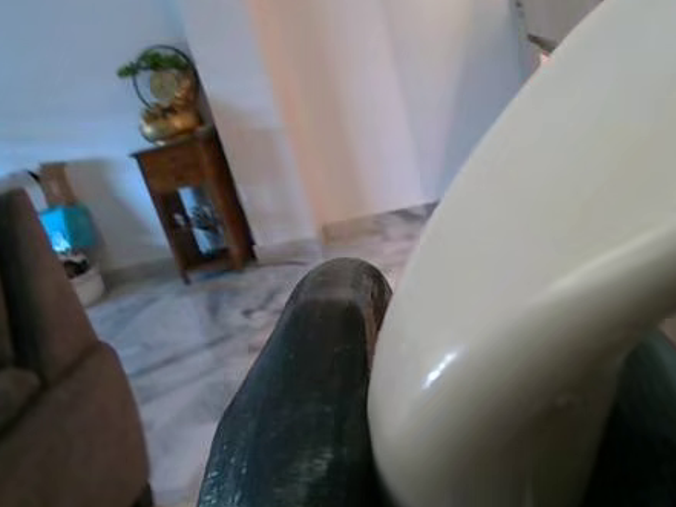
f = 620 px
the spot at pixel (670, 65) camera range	62 millimetres.
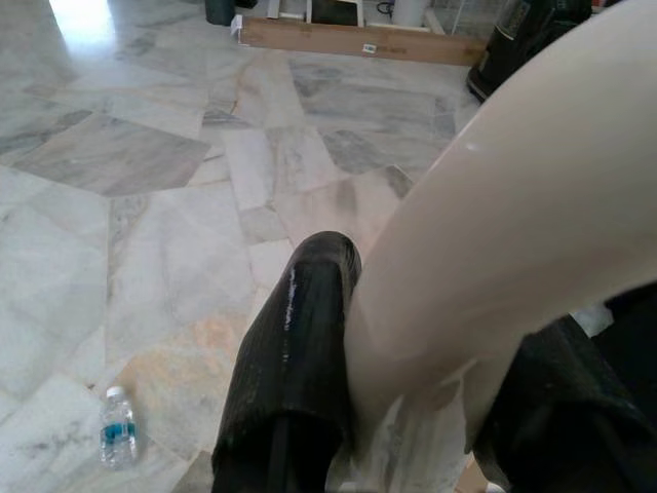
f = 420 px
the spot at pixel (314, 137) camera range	1259 millimetres.
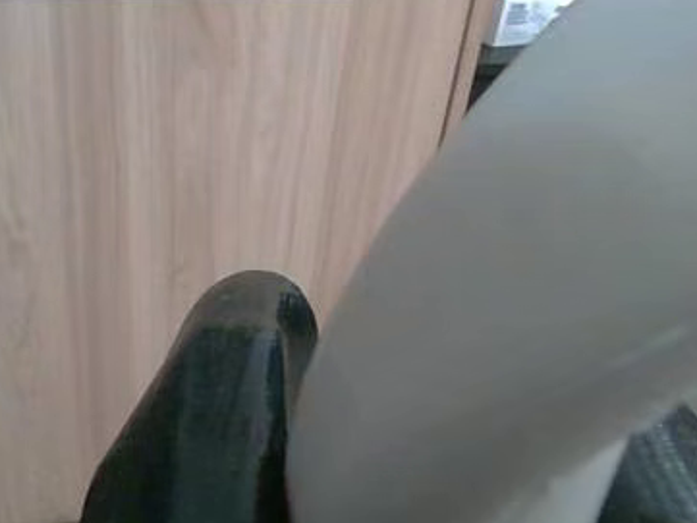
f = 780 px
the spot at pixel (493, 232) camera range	68 millimetres.
